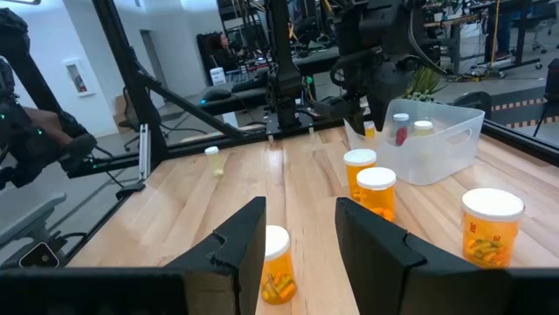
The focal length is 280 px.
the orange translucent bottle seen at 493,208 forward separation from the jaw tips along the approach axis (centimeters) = 12.1
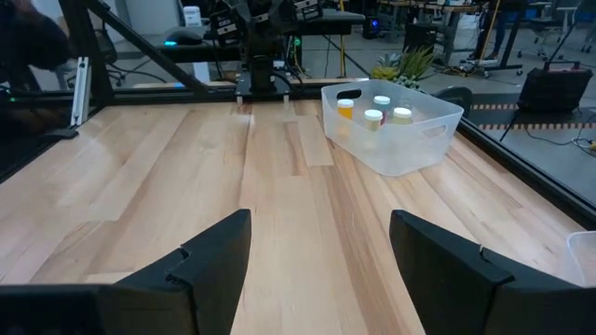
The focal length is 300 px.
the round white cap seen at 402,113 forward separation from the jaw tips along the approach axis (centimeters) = 36.1
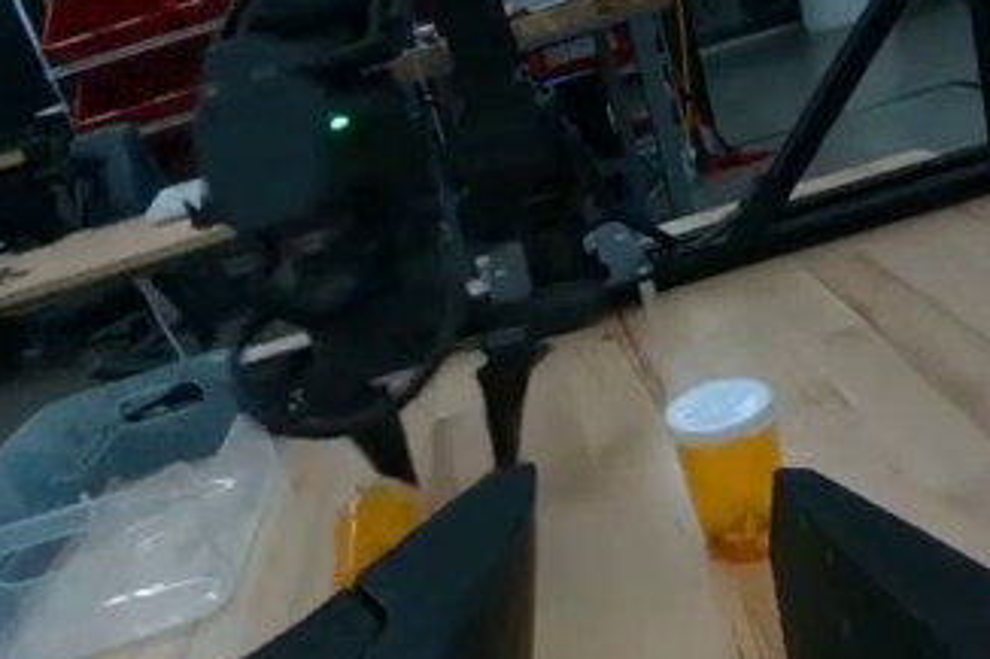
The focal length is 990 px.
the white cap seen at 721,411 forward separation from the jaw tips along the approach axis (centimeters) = 27.2
